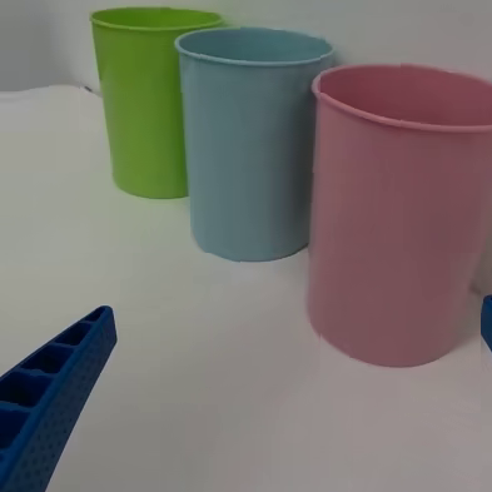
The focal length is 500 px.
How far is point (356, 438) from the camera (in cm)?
35.0
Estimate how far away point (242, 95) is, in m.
0.440
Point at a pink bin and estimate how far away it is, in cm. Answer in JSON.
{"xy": [406, 190], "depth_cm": 33.7}
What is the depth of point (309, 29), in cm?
56.6
